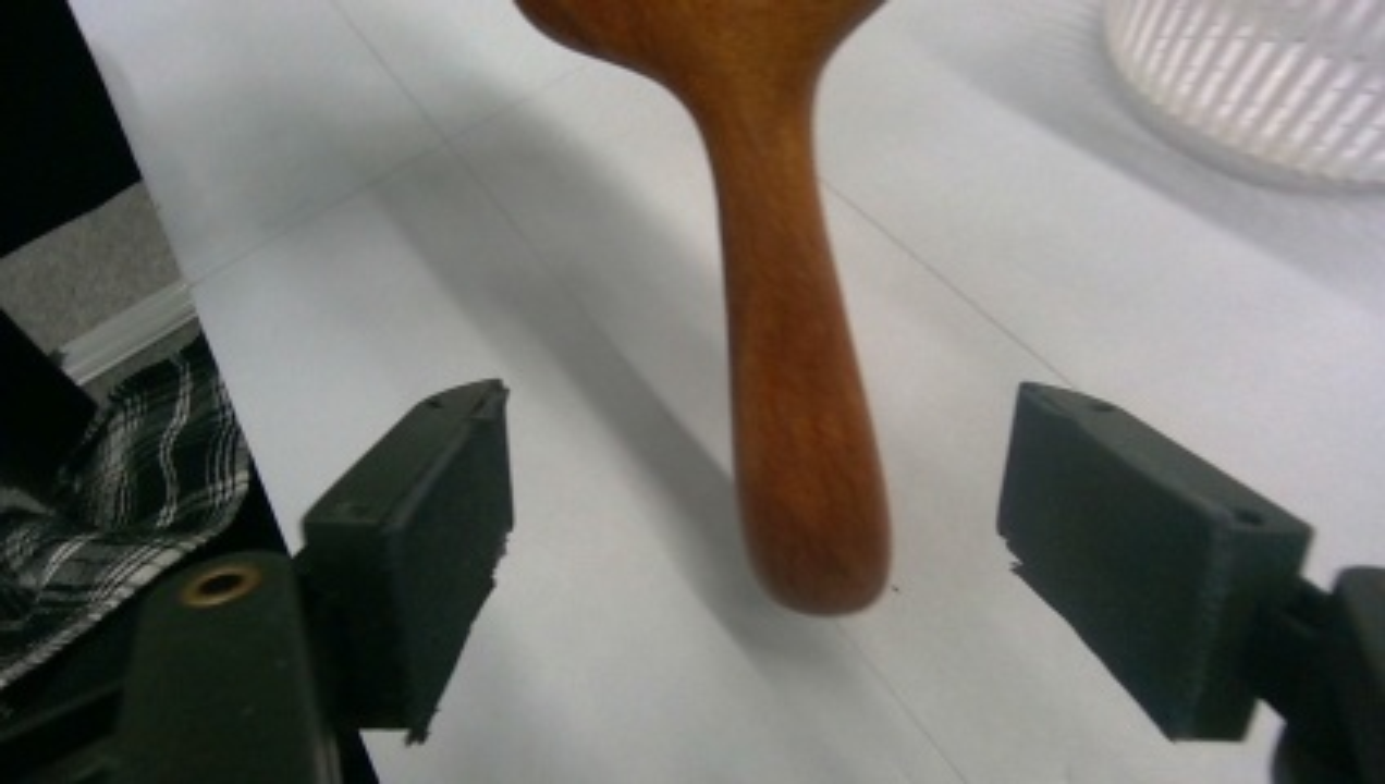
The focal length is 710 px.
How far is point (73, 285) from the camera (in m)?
1.399
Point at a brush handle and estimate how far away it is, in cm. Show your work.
Location: (814, 514)
Endpoints: (755, 95), (829, 612)
Span in pixels = sqrt((829 - 755)^2 + (612 - 95)^2) = 522 px
Actual span: about 9.8 cm
Distance = focal length * actual span / span in pixels = 710 * 9.8 / 522 = 13.3 cm
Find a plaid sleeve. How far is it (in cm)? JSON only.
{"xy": [155, 472], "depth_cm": 28.8}
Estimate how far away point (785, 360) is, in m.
0.129
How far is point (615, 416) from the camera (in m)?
0.206
